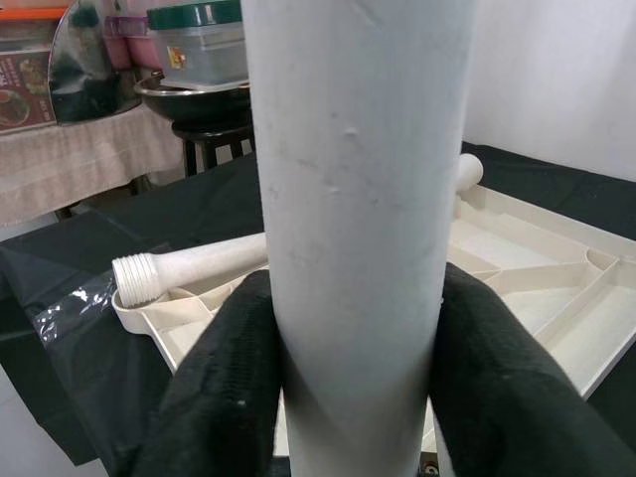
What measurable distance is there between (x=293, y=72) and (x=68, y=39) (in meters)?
1.172

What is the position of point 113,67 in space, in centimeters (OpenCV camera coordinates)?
(-56.1, -46.8, 107.2)

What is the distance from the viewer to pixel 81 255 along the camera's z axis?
0.506 metres

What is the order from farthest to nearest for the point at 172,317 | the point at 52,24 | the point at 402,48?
the point at 52,24
the point at 172,317
the point at 402,48

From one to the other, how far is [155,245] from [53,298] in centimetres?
13.4

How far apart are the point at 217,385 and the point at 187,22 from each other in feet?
3.340

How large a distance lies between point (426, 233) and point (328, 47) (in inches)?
1.18

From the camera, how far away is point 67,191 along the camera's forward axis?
1.016 metres

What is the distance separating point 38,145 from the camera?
0.929 metres

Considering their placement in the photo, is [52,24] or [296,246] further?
[52,24]

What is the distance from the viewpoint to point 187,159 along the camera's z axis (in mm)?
1094

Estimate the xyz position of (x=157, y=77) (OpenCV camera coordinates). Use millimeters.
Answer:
(-429, -427, 1040)

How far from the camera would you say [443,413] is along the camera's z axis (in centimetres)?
7.2

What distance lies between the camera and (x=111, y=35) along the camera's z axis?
1.075 m

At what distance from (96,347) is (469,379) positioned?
0.389m

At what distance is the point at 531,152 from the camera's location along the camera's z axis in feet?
2.468

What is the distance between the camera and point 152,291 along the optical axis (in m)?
0.374

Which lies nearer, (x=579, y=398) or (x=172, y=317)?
(x=579, y=398)

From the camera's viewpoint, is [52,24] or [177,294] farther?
[52,24]

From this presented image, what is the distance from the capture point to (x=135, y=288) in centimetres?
37.1

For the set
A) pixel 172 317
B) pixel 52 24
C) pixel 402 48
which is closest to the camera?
pixel 402 48

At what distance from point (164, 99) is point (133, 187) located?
0.387 m

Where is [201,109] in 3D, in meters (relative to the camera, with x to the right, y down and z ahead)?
(-0.282, -0.305, 0.935)
